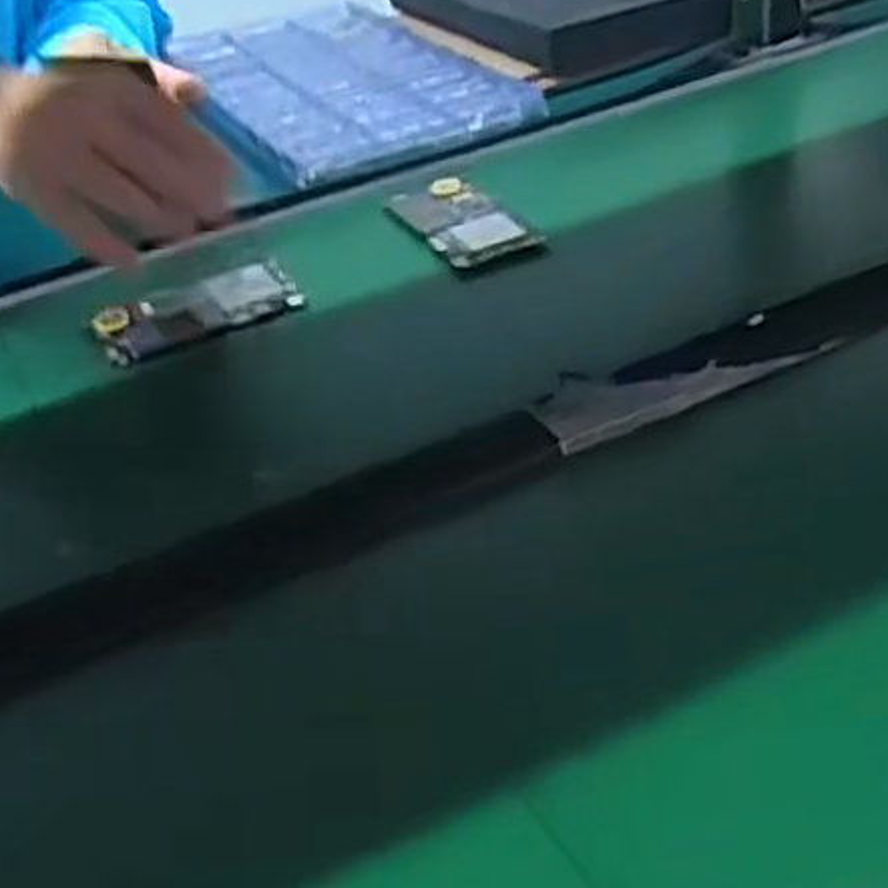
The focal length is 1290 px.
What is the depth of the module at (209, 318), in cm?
78.1
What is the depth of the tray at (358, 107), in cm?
107.3
